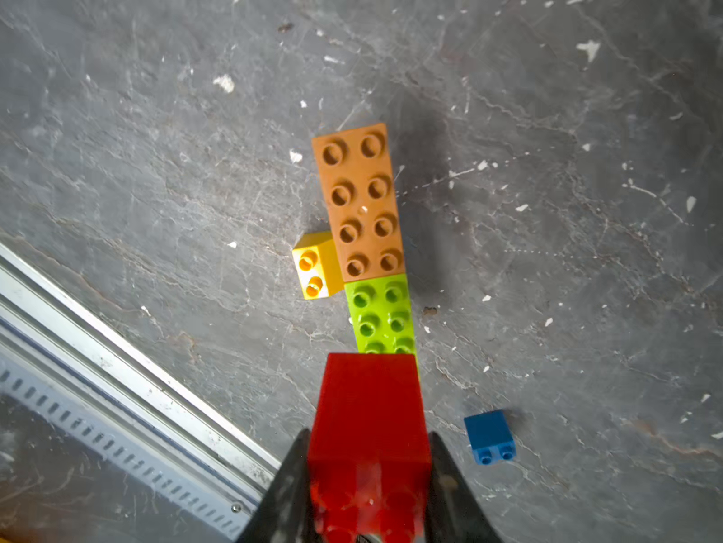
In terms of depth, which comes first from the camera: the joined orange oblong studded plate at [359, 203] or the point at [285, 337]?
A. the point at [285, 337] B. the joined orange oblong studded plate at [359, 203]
B

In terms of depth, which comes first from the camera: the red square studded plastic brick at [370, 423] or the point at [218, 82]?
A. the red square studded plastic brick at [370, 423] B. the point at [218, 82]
A

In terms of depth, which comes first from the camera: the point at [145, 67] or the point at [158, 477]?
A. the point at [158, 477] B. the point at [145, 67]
B

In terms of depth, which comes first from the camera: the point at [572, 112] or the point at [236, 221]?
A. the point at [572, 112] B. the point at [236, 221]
A

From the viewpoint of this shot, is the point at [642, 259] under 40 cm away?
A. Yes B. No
A

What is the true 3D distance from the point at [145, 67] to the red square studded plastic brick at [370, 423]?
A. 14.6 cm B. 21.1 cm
B

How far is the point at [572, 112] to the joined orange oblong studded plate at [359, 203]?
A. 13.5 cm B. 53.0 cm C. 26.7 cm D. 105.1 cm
A

